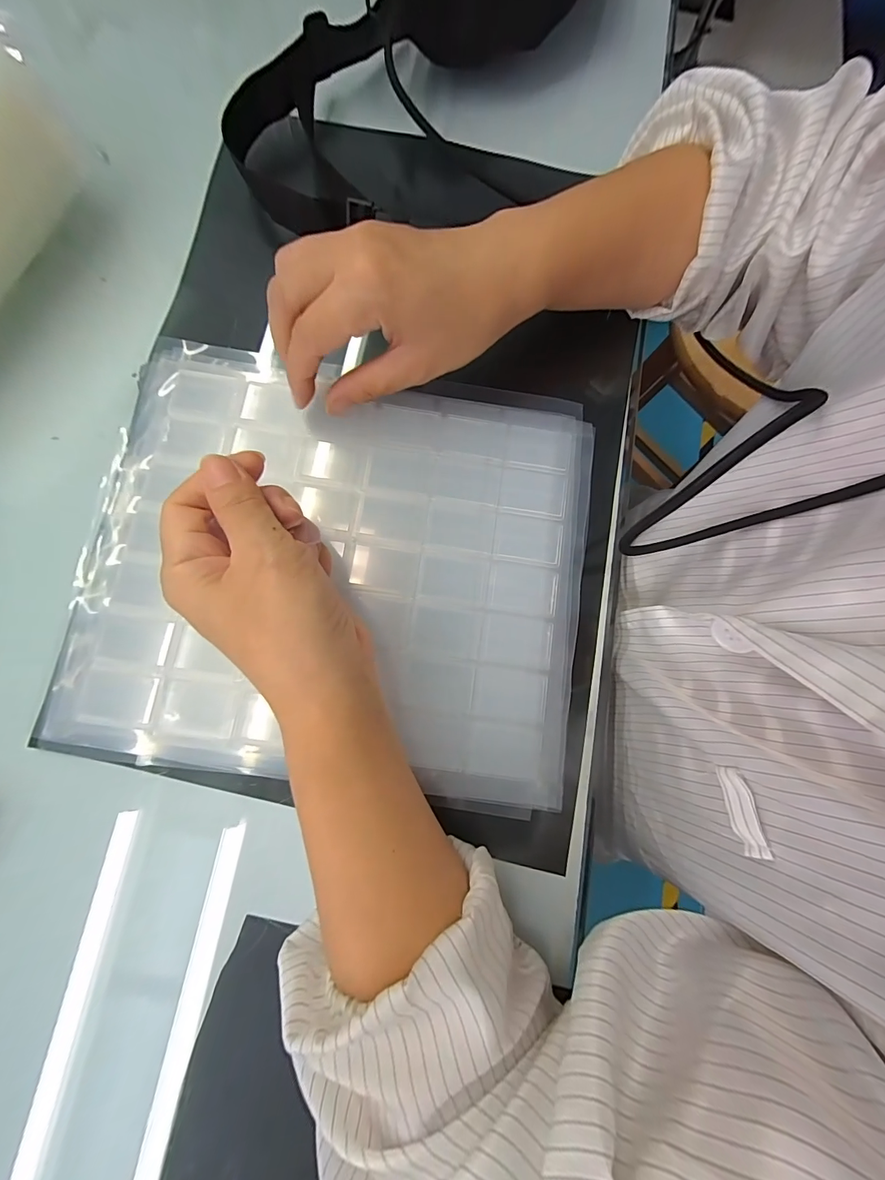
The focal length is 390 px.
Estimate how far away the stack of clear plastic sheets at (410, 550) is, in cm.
22.9
